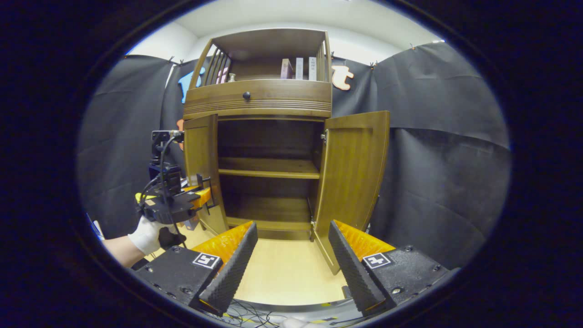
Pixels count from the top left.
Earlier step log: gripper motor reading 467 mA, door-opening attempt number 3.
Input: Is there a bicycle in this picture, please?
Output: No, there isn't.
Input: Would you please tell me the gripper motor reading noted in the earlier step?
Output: The gripper motor reading was 467 mA.
Input: Check which of the surface at 228,103 and the brown wooden double-door shoe cabinet at 268,169 is farther from the camera.
Output: brown wooden double-door shoe cabinet at 268,169
Input: What's the z-distance of the pale wooden floor at 286,273 from the camera in inches?
Output: 15.3
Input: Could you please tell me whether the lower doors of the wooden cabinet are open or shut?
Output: The lower doors of the cabinet are open.
Input: how far away is the surface at 243,211 from the camera in this shot
(in inches)
Output: 27.3
Input: Estimate how far the pale wooden floor at 286,273 lies from the brown wooden double-door shoe cabinet at 268,169 in the physical scene. (in inches)
Output: 18.0
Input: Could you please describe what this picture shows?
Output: A wide-angle view from a gripper shows a brown wooden cabinet in front of dark curtains, with a gloved hand holding another gripper device on the left.
